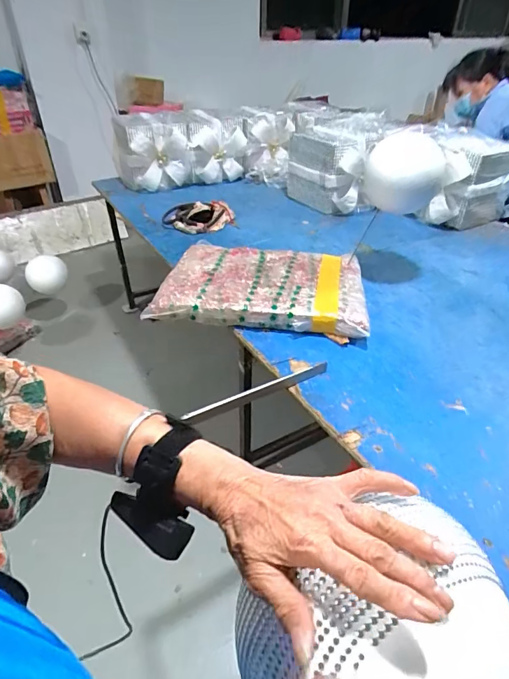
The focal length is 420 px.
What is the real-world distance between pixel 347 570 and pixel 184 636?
112.9 centimetres

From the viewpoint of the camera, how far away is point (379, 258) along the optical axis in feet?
4.558

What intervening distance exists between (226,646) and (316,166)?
1626 millimetres

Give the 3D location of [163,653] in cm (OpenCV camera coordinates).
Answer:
(-23.9, 82.0, 110.0)

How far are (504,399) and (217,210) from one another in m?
1.144

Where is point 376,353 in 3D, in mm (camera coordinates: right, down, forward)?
(284, 32, 981)

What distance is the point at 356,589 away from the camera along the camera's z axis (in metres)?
0.231

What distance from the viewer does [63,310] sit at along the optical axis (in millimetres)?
2581

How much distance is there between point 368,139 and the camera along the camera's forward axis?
1.608 m

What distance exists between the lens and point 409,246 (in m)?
1.465

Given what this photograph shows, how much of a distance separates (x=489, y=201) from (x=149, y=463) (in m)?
1.716

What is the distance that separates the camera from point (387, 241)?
1487mm

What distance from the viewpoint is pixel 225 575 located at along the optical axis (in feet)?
4.186

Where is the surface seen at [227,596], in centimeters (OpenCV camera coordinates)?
(-7.6, 72.4, 118.8)

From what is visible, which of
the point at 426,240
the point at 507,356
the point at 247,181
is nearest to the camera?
the point at 507,356

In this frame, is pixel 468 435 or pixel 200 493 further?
pixel 468 435

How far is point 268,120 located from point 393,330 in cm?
142.8

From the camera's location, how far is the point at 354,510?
0.895 ft

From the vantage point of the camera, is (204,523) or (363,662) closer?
(363,662)

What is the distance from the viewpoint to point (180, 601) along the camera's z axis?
1.235m

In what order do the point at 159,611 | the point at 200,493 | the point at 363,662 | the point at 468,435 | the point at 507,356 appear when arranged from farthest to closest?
the point at 159,611 > the point at 507,356 > the point at 468,435 > the point at 200,493 > the point at 363,662

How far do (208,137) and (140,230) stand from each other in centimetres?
61.9

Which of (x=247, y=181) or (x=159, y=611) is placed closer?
(x=159, y=611)
